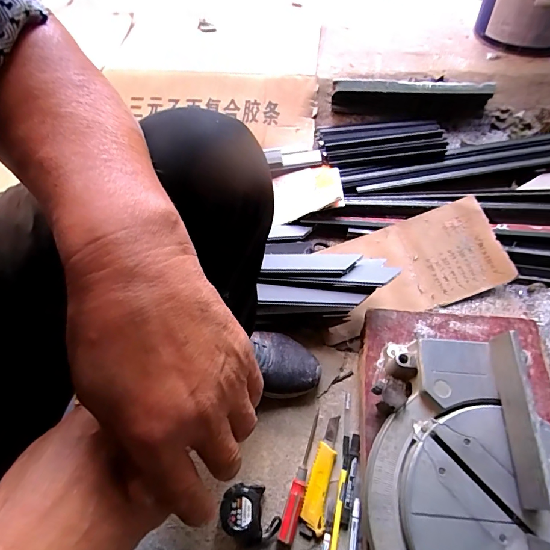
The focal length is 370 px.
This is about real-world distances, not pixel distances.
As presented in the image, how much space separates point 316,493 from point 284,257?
1.274 feet

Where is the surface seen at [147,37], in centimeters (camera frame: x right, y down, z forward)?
(-58.4, -108.9, 169.9)

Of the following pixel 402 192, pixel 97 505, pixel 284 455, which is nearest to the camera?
pixel 97 505

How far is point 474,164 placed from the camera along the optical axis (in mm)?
837

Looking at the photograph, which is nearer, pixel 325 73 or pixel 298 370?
pixel 298 370

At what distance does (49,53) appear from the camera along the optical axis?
0.25 meters

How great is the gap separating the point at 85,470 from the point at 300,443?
481mm

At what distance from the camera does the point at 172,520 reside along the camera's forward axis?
58.6 centimetres

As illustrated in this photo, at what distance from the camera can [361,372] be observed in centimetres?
64.7

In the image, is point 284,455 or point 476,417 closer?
point 476,417

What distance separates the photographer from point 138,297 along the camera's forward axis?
0.18m

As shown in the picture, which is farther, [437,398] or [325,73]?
[325,73]

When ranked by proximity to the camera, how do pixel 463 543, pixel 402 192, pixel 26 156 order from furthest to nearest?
pixel 402 192 > pixel 463 543 > pixel 26 156

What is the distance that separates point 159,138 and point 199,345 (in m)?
0.20

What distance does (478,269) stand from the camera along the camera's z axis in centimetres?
72.6

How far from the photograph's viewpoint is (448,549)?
1.533 ft

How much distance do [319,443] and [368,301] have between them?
0.27 m

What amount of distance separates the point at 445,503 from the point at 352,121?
0.79 m

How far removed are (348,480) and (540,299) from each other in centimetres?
49.6

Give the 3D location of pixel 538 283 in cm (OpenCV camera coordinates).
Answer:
(51.1, 1.7, 71.9)

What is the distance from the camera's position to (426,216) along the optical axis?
0.75 metres

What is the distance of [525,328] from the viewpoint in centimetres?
66.4

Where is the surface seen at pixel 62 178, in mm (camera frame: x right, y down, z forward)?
(-116, -53, 202)
